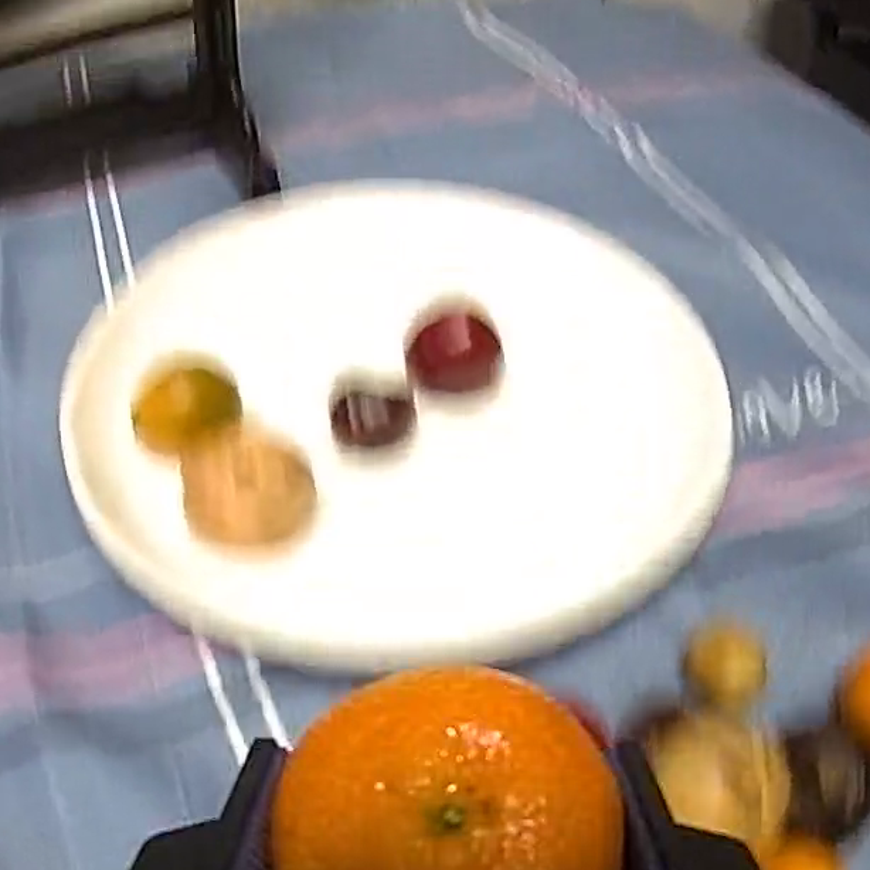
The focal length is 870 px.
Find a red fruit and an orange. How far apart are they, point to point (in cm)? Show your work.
Red fruit: pixel (454, 350), depth: about 32.9 cm
Orange: pixel (445, 823), depth: about 9.0 cm
Offset across the image: about 10.2 cm
Depth offset = 32.9 - 9.0 = 23.9 cm
Distance = sqrt(offset across the image^2 + depth offset^2) = sqrt(10.2^2 + 23.9^2) = 26.0 cm
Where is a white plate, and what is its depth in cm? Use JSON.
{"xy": [532, 510], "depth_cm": 32.0}
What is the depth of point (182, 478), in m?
0.313
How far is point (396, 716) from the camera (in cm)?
10.0
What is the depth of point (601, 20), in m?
0.622
